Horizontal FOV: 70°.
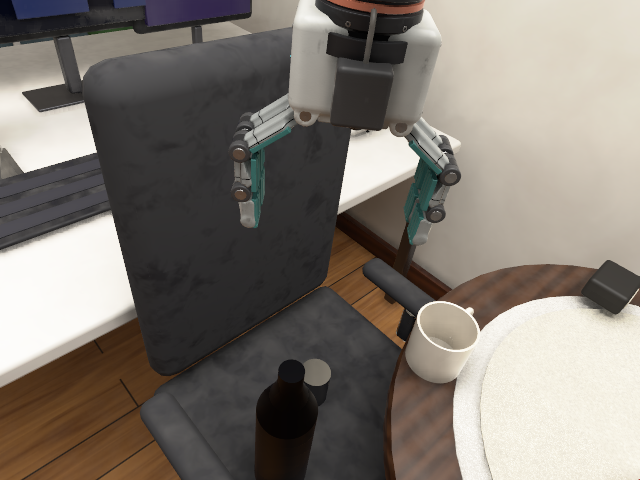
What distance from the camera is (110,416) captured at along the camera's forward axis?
1.445 meters

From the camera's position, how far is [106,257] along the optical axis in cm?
91.2

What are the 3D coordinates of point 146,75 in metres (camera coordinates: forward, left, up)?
(0.531, 0.201, 0.191)

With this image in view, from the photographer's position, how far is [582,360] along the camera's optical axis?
0.806 metres

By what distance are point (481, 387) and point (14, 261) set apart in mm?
884

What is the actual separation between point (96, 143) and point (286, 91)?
273 millimetres

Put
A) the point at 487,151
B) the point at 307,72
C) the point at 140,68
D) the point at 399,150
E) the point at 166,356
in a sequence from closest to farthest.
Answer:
the point at 307,72 < the point at 140,68 < the point at 166,356 < the point at 399,150 < the point at 487,151

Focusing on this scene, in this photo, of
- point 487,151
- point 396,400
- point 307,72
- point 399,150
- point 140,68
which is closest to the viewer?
point 307,72

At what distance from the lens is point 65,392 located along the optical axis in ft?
4.882

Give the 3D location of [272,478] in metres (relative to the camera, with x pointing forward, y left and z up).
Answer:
(0.737, 0.076, -0.384)

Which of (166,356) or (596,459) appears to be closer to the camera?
(596,459)

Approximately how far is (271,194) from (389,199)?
1.246 m

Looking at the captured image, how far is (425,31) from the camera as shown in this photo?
0.257 m

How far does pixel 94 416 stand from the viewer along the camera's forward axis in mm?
1440

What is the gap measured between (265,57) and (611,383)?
767 millimetres

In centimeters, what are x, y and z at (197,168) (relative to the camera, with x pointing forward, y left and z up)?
(64.3, 17.2, 10.0)

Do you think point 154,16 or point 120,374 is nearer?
point 154,16

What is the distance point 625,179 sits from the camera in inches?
49.86

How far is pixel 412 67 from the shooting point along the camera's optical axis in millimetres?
267

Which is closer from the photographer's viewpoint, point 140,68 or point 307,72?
point 307,72

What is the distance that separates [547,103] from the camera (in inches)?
52.66

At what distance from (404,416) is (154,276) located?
0.441 m

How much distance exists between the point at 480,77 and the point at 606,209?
1.806ft
